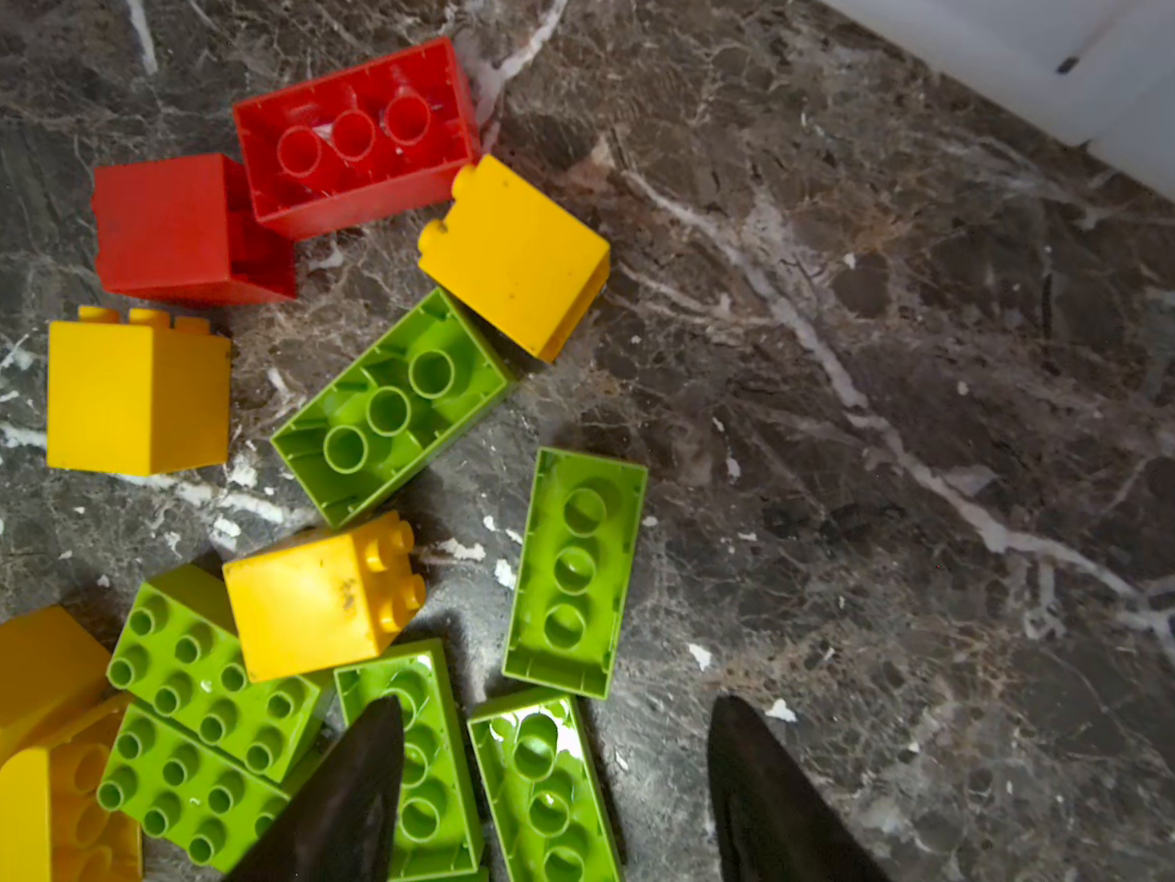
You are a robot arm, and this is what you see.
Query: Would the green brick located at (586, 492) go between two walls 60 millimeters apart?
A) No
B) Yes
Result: B)
